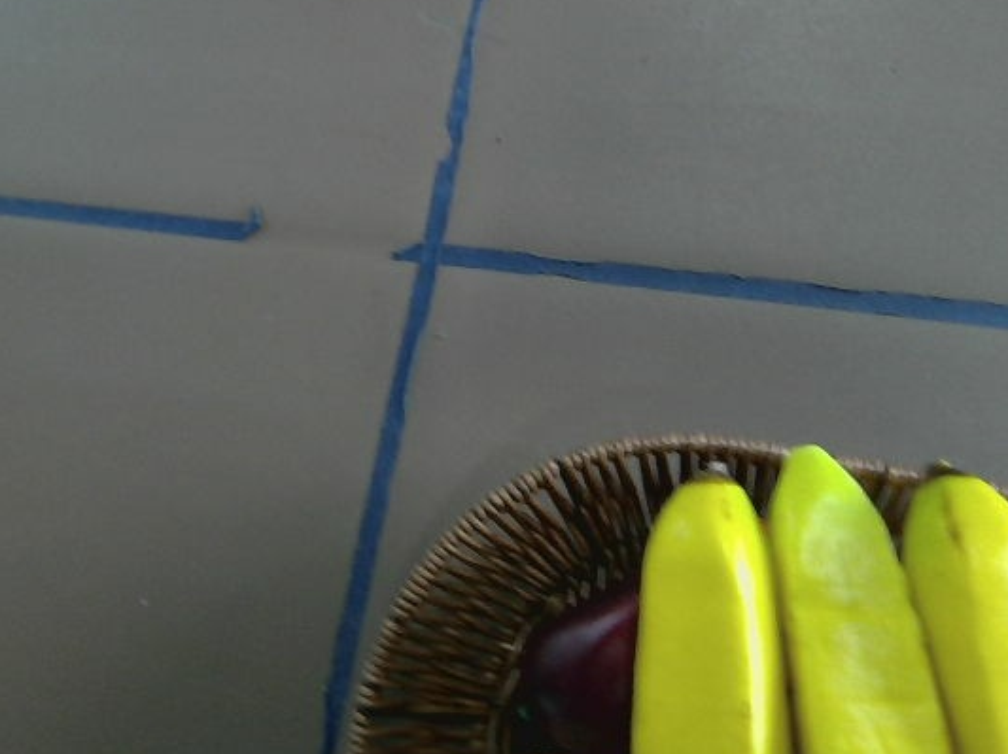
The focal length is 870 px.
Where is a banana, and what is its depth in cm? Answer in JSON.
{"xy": [868, 705], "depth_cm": 22.0}
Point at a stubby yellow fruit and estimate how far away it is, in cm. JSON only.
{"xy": [708, 715], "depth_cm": 22.9}
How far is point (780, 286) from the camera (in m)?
0.36
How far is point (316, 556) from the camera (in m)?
0.37
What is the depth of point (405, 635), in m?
0.32
